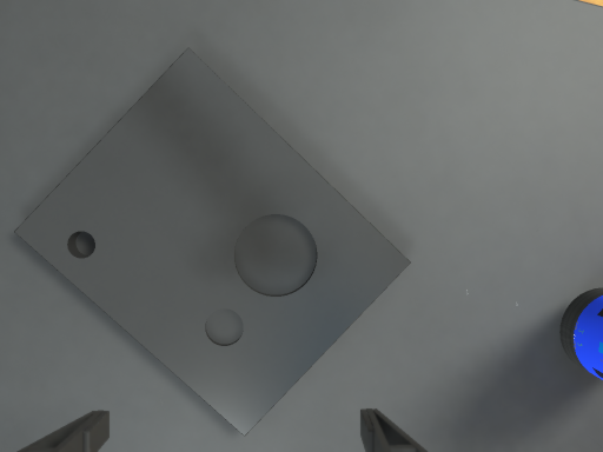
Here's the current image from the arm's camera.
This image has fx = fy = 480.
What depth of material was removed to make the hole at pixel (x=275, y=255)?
0.5 cm.
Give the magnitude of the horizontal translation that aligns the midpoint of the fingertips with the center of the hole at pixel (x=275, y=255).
3.5 cm.
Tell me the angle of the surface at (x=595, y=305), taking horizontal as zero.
90 degrees.
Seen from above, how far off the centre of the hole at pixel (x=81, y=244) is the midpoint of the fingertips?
11.1 cm.
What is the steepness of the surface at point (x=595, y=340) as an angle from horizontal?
90 degrees.
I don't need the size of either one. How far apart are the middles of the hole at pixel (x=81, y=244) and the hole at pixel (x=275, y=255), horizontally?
11.7 cm.
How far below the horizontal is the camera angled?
85 degrees.
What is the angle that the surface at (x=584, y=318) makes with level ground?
90 degrees.
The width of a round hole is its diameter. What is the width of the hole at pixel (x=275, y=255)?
5.1 cm.
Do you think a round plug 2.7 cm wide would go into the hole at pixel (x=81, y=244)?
No.
